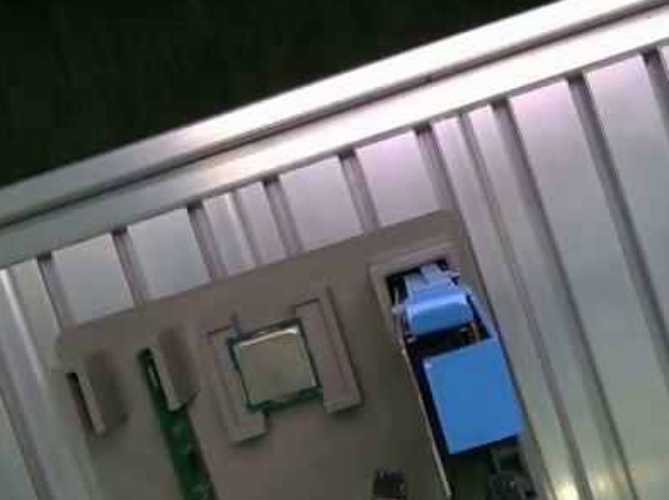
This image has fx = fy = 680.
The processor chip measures 3.3 centimetres across.
